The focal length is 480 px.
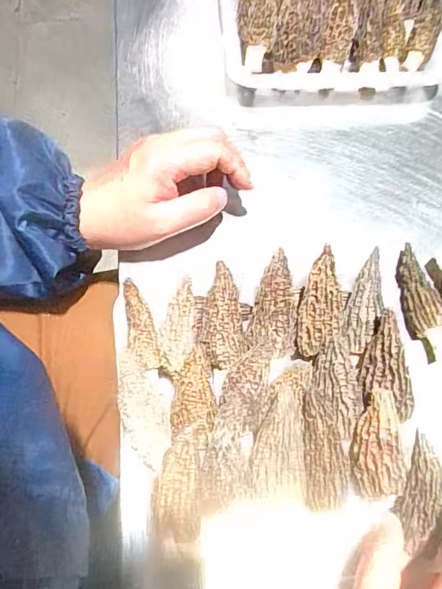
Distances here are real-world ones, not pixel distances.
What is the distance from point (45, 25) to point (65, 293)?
150.9 centimetres

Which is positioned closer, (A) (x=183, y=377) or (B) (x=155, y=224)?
(A) (x=183, y=377)

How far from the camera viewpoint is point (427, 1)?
1.519 ft

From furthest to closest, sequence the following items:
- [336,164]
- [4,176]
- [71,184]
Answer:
1. [336,164]
2. [71,184]
3. [4,176]

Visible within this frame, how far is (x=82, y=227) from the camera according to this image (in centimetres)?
36.8

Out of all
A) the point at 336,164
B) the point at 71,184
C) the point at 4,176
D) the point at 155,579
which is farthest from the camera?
the point at 336,164

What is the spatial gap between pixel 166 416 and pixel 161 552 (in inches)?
3.30

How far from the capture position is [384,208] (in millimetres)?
428

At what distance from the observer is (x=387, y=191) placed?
17.01 inches

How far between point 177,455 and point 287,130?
0.32 m

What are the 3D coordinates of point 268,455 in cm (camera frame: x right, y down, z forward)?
(2.9, 10.0, 29.0)

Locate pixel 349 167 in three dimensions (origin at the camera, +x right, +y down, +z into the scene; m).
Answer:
(0.118, -0.116, 0.443)

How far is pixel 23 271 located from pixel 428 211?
343 mm

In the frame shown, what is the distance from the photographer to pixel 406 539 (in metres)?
0.28

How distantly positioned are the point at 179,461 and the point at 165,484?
0.02 metres

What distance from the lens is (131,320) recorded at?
0.33m

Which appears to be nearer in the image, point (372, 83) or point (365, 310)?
point (365, 310)

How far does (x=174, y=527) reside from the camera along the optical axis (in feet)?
0.93

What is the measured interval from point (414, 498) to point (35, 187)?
324 millimetres

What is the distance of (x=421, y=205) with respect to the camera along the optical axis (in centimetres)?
42.8

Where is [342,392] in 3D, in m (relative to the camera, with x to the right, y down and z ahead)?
(0.079, 0.064, 0.307)

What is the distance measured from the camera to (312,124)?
462 mm

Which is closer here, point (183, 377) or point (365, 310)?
point (183, 377)
